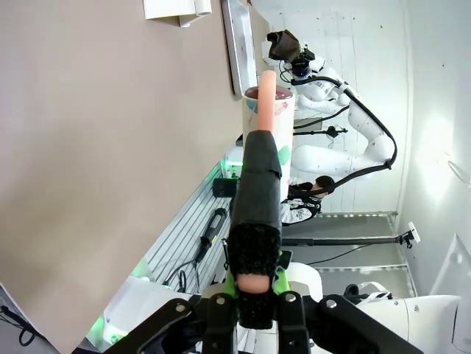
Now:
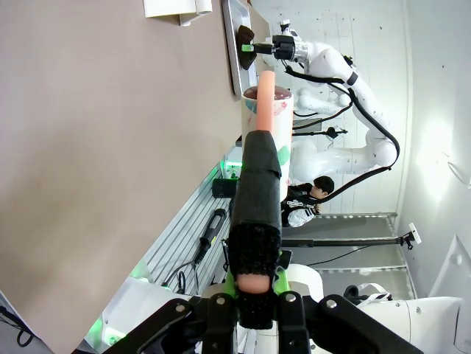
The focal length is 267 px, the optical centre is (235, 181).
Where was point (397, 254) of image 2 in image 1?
[397, 252]
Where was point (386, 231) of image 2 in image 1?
[387, 230]
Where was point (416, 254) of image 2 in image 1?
[417, 253]
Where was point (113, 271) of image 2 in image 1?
[115, 269]
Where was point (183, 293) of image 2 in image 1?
[184, 291]
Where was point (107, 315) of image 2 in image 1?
[109, 313]
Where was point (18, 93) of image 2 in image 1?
[21, 95]
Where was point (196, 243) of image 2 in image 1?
[196, 242]
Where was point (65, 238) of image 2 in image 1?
[67, 238]
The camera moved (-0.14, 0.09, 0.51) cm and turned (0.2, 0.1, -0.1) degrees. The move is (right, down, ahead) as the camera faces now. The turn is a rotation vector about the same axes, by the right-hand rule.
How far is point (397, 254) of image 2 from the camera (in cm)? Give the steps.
In image 1: (397, 252)
Lens distortion: too large to triangulate
Depth by eye ≈ 347.9 cm
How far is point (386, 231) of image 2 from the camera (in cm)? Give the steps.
In image 1: (387, 230)
Lens distortion: too large to triangulate
Depth by eye ≈ 402.4 cm
